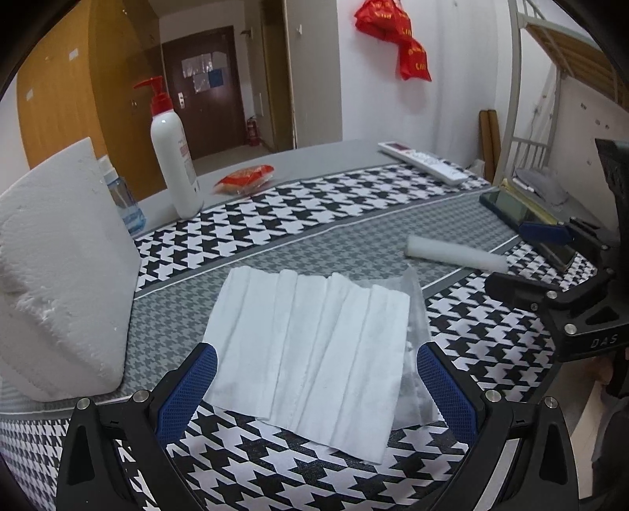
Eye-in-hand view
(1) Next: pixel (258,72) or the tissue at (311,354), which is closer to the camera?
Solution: tissue at (311,354)
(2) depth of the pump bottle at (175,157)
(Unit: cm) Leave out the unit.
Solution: 22.7
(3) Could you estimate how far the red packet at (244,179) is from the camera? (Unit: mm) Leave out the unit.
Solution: 303
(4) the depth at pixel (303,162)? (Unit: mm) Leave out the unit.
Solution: 390
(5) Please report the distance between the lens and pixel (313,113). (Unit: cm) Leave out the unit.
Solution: 138.4
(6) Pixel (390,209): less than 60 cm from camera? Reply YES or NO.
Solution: YES
